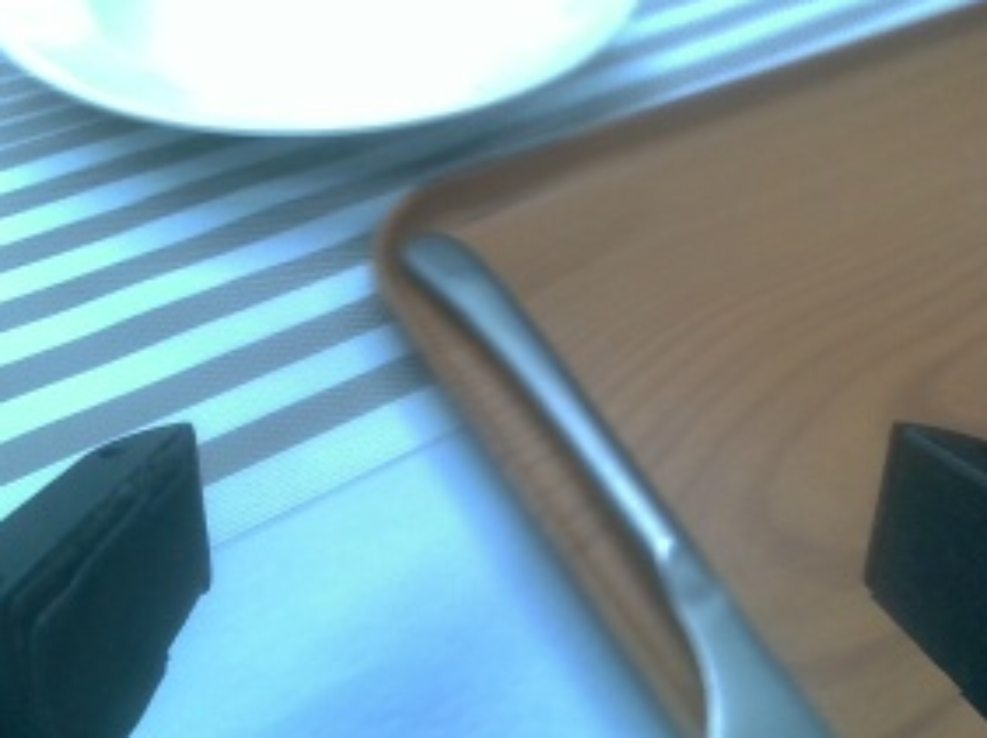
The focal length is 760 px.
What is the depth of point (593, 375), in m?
0.186
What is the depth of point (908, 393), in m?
0.187
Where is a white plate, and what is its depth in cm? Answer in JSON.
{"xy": [229, 61], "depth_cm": 25.5}
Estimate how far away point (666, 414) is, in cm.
18.1
